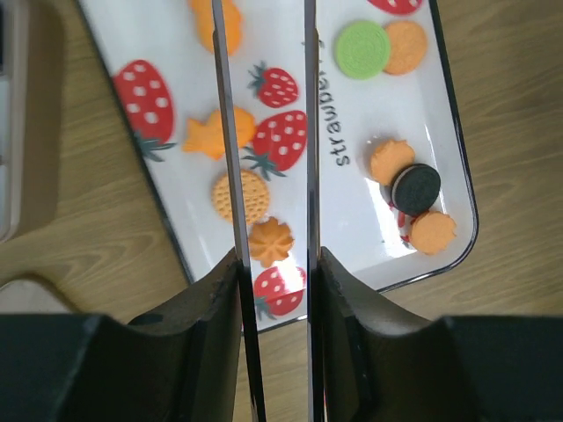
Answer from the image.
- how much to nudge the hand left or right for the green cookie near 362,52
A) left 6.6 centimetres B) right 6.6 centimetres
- B
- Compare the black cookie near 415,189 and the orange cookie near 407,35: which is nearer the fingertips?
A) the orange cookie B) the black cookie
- B
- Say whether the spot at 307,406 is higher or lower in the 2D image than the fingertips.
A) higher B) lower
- B
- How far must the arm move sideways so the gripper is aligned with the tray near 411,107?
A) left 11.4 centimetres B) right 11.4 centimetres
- B
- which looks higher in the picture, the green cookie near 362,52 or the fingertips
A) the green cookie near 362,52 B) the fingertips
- A
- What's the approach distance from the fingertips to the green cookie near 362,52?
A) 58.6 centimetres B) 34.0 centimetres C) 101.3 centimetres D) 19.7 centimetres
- D
